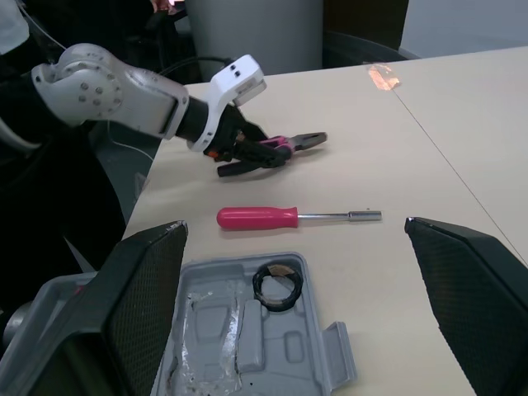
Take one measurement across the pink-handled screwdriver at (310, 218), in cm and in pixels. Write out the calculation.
Actual size ≈ 18.0 cm
Edge pixels: (217, 218), (381, 218)
Apparent size = 381 - 217 = 164 px
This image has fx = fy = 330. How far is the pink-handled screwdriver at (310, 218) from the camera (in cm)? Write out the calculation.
Distance from the camera = focal length * actual size / apparent size = 330 * 18.0 / 164 = 36.2 cm
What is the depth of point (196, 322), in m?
0.275
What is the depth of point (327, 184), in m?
0.410
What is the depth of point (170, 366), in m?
0.245
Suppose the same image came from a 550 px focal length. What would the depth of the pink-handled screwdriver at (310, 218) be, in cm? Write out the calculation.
Distance from the camera = focal length * actual size / apparent size = 550 * 18.0 / 164 = 60.4 cm
